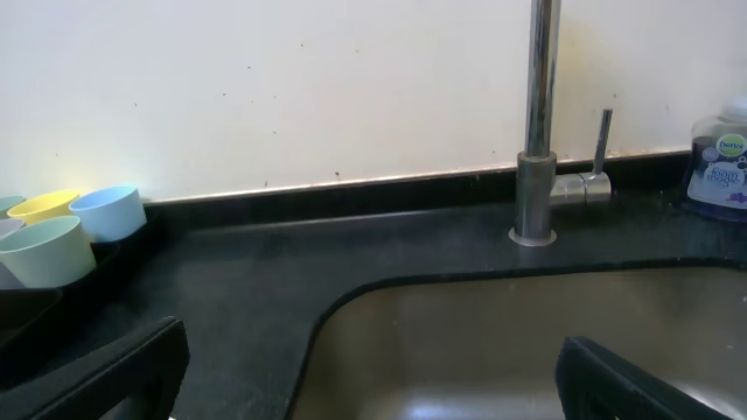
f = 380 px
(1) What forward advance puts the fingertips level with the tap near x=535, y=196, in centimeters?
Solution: 26.7 centimeters.
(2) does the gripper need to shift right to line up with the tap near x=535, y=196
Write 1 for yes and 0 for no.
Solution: 1
